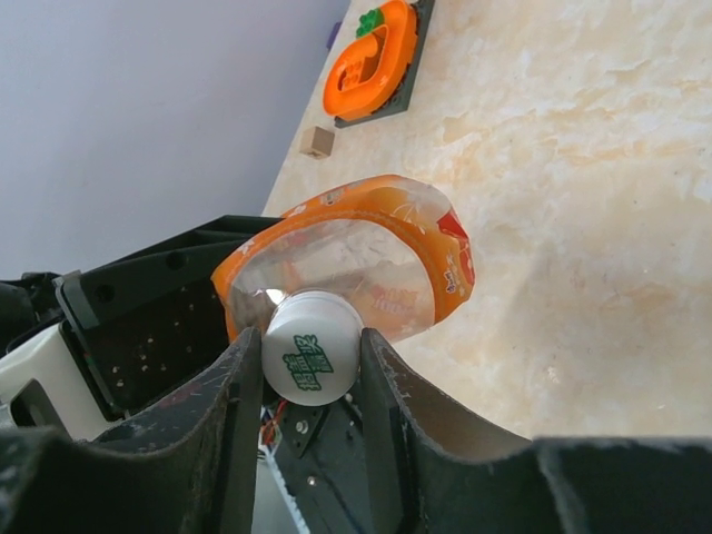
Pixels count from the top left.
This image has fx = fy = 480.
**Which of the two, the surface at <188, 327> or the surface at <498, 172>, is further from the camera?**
the surface at <498, 172>

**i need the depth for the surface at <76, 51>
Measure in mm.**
590 millimetres

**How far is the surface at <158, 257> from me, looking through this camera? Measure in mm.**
202 millimetres

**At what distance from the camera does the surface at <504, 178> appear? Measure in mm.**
387 millimetres

